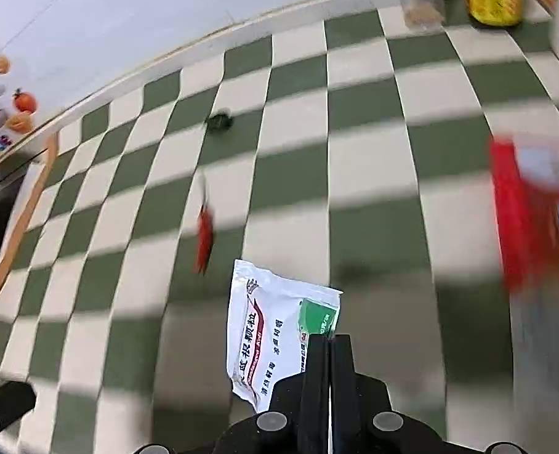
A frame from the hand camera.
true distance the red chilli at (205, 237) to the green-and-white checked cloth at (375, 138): 19 cm.
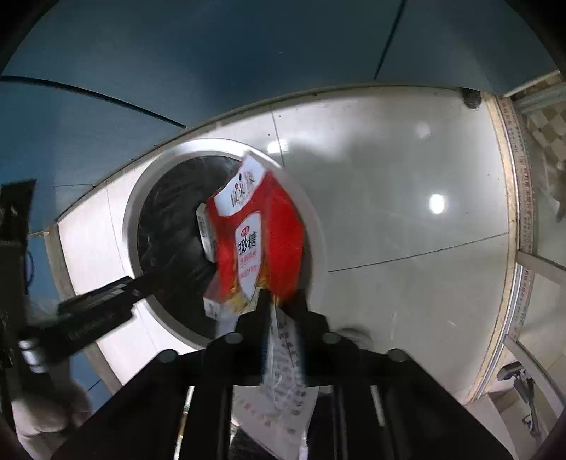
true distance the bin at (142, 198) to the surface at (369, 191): 38 cm.
